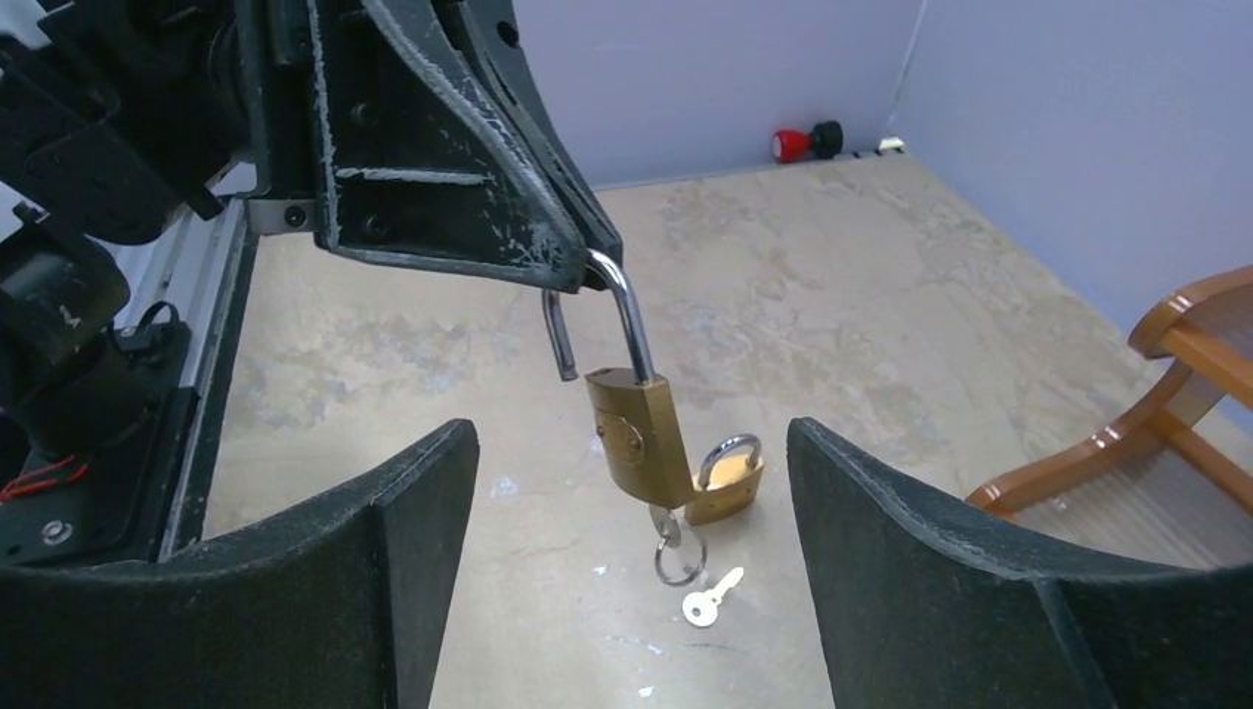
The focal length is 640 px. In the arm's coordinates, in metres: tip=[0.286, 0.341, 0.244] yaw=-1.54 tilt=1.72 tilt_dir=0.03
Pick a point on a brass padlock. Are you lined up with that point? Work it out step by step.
Brass padlock: pixel (729, 479)
Going straight down, the gripper lands at: (631, 432)
Offset right in the picture ≈ 0.057 m
Offset up in the picture ≈ 0.130 m, after correcting for the viewing angle (in raw pixels, the point is below the landing spot)
Picture right, in the arm's axes = (cos(yaw), sin(yaw)) = (cos(-1.54), sin(-1.54)) = (0.031, -1.000)
Picture up, in the arm's axes = (-sin(yaw), cos(yaw)) = (1.000, 0.031)
Move = offset right × picture right + offset up × picture up = 0.057 × (0.031, -1.000) + 0.130 × (1.000, 0.031) = (0.132, -0.053) m
New position = tip + move = (0.286, 0.341) + (0.132, -0.053) = (0.418, 0.288) m
Length of the move = √(0.132² + (-0.053)²) = 0.142 m
Lined up (within 0.02 m)? 0.142 ≥ 0.02, so no
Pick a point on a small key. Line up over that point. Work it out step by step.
Small key: pixel (702, 601)
Going straight down, the gripper lands at: (631, 432)
Offset right in the picture ≈ 0.040 m
Offset up in the picture ≈ 0.075 m, after correcting for the viewing angle (in raw pixels, the point is below the landing spot)
Picture right, in the arm's axes = (cos(yaw), sin(yaw)) = (cos(-1.54), sin(-1.54)) = (0.031, -1.000)
Picture up, in the arm's axes = (-sin(yaw), cos(yaw)) = (1.000, 0.031)
Move = offset right × picture right + offset up × picture up = 0.040 × (0.031, -1.000) + 0.075 × (1.000, 0.031) = (0.076, -0.038) m
New position = tip + move = (0.286, 0.341) + (0.076, -0.038) = (0.362, 0.303) m
Length of the move = √(0.076² + (-0.038)²) = 0.085 m
Lined up to begin with (within 0.02 m)? 0.085 ≥ 0.02, so no
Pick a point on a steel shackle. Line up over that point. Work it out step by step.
Steel shackle: pixel (602, 265)
Going straight down, the gripper lands at: (631, 432)
Offset right in the picture ≈ -0.007 m
Offset up in the picture ≈ 0.026 m
Picture right, in the arm's axes = (cos(yaw), sin(yaw)) = (cos(-1.54), sin(-1.54)) = (0.031, -1.000)
Picture up, in the arm's axes = (-sin(yaw), cos(yaw)) = (1.000, 0.031)
Move = offset right × picture right + offset up × picture up = -0.007 × (0.031, -1.000) + 0.026 × (1.000, 0.031) = (0.026, 0.008) m
New position = tip + move = (0.286, 0.341) + (0.026, 0.008) = (0.312, 0.349) m
Length of the move = √(0.026² + 0.008²) = 0.027 m
Lined up to begin with (within 0.02 m)? 0.027 ≥ 0.02, so no
